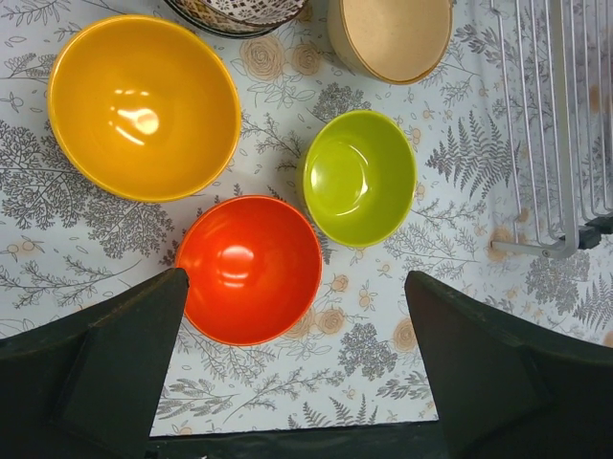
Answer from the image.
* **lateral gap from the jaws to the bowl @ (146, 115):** Left 10.7 cm.
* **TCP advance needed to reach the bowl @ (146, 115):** 14.8 cm.
